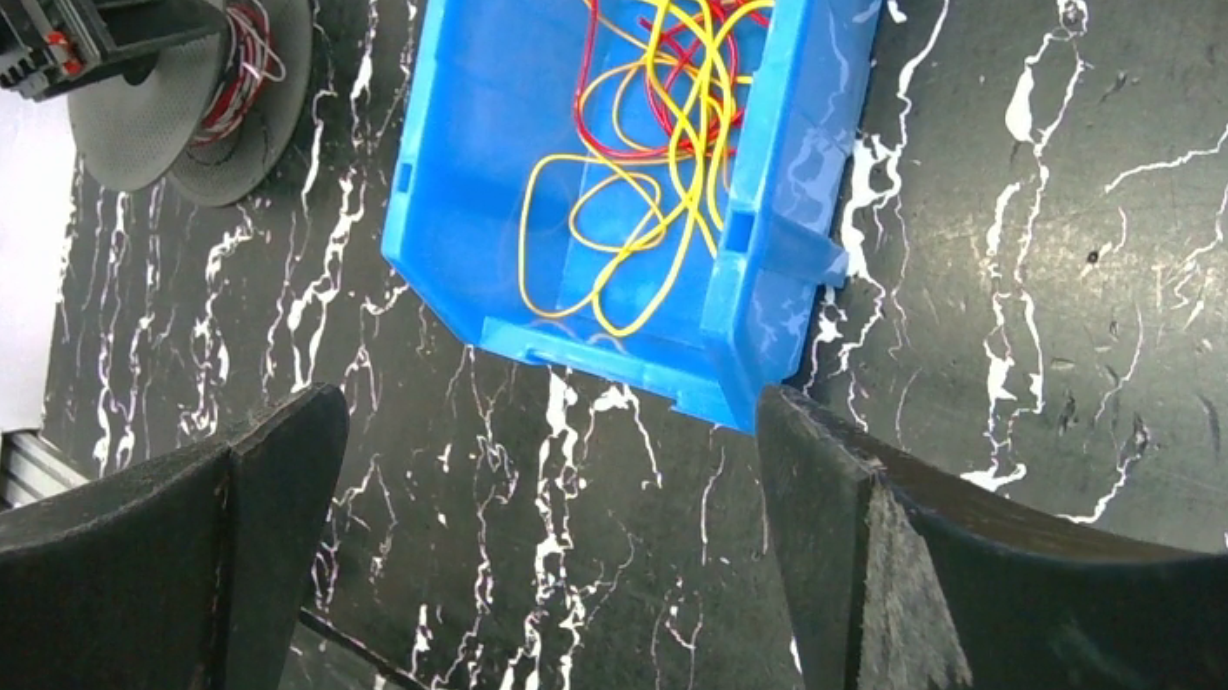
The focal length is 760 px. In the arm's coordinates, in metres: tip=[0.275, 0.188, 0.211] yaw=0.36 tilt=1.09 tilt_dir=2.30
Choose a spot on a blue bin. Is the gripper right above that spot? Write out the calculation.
Blue bin: pixel (720, 345)
Where the gripper would land: (831, 389)
Gap right in the picture ≈ 0.000 m
Gap up in the picture ≈ 0.014 m
Picture right, in the arm's axes = (cos(yaw), sin(yaw)) = (cos(0.36), sin(0.36)) = (0.936, 0.352)
Picture up, in the arm's axes = (-sin(yaw), cos(yaw)) = (-0.352, 0.936)
Move = gap right × picture right + gap up × picture up = 0.000 × (0.936, 0.352) + 0.014 × (-0.352, 0.936) = (-0.005, 0.013) m
Goal = tip + move = (0.275, 0.188) + (-0.005, 0.013) = (0.270, 0.201) m
Length of the move = √((-0.005)² + 0.013²) = 0.014 m
Lined up (within 0.02 m)? 0.014 < 0.02, so yes
